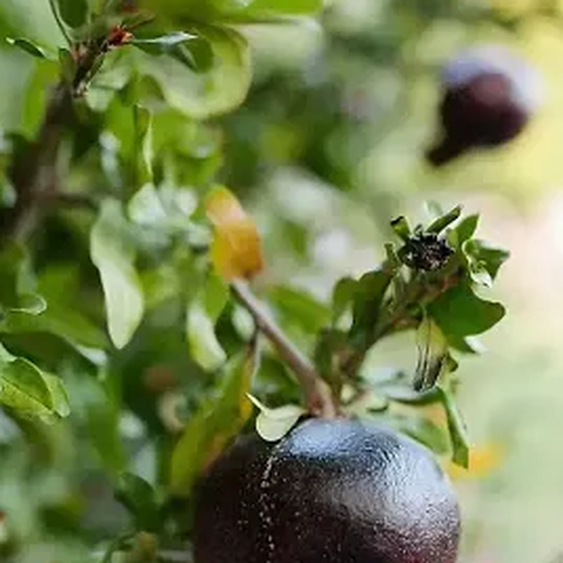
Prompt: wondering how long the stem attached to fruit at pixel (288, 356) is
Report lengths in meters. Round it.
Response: It's about 0.05 m long.

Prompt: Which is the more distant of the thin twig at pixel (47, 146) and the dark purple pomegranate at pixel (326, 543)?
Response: the thin twig

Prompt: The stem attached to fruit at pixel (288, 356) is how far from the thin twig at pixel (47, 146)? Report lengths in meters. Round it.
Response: That's roughly 0.11 m.

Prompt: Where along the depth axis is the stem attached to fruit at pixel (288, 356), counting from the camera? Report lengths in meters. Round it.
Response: Depth: 0.63 m.

